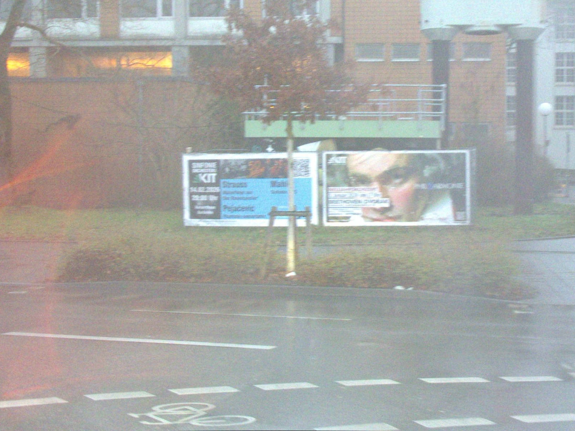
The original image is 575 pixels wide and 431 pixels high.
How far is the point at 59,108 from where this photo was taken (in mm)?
44921

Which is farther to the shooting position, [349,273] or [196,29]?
[196,29]

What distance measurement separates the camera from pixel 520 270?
734 inches

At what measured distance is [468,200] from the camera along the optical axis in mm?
28811

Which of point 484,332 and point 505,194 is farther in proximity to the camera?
point 505,194

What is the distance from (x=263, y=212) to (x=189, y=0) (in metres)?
30.1

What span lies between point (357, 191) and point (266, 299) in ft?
32.1

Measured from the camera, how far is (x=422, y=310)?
60.9 ft

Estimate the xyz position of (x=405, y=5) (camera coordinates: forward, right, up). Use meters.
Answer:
(56.61, 5.40, 9.61)

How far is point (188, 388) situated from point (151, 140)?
3510cm

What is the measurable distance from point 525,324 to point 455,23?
60.6 feet

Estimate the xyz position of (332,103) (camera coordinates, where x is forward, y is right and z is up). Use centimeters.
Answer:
(1983, 73, 180)

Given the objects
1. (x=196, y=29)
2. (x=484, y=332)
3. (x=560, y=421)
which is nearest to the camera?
(x=560, y=421)

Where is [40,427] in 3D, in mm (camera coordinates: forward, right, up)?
(8229, -1652, -1415)

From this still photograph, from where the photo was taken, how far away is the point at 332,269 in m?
19.0

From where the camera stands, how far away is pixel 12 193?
35.8 meters

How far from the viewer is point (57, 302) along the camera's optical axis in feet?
67.3

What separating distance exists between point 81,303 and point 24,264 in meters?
3.72

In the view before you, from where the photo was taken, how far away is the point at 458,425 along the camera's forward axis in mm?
8391

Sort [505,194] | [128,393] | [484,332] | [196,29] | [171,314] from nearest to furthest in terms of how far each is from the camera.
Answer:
[128,393]
[484,332]
[171,314]
[505,194]
[196,29]

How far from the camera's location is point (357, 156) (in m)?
28.7

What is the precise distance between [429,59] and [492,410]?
48.6 meters

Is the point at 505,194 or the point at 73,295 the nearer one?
the point at 73,295
